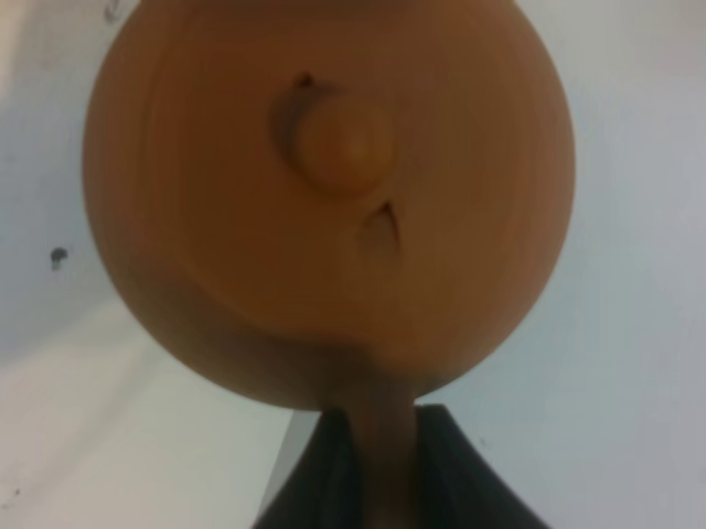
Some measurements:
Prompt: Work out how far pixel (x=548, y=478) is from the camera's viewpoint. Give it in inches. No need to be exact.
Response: Around 13 in.

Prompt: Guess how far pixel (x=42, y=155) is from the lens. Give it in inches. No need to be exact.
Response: That's 7 in.

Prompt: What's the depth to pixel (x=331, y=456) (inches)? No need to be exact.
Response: I'd estimate 4 in.

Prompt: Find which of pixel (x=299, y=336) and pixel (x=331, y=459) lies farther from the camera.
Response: That's pixel (x=299, y=336).

